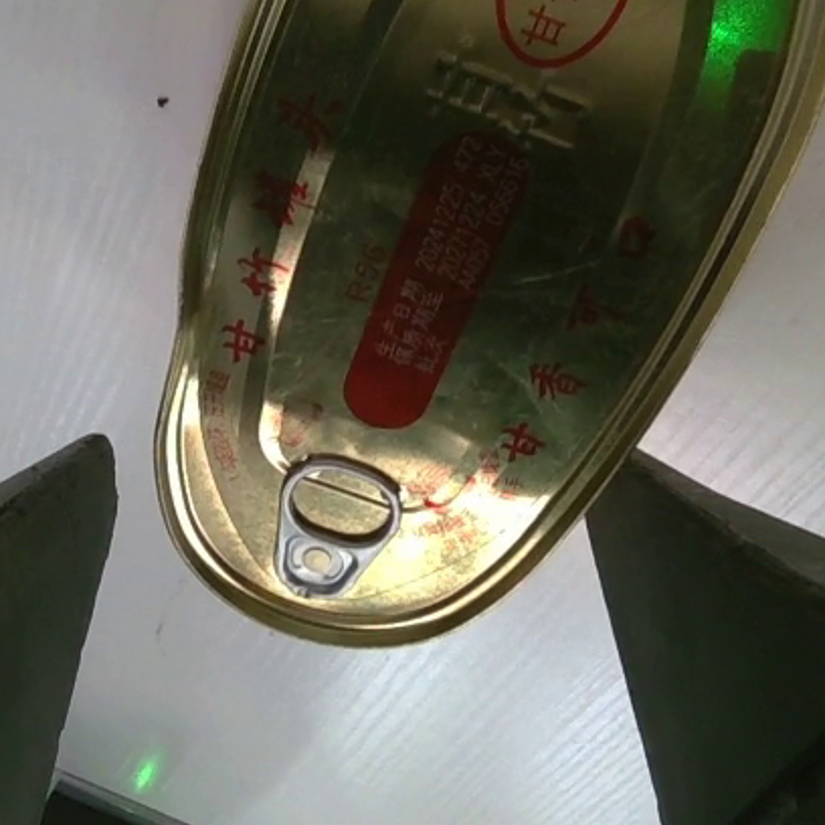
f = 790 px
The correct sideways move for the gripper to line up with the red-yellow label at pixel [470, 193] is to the right.
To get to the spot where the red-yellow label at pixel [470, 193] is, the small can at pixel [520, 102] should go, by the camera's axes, 0.2in to the left, 0.4in down and 0.3in forward.
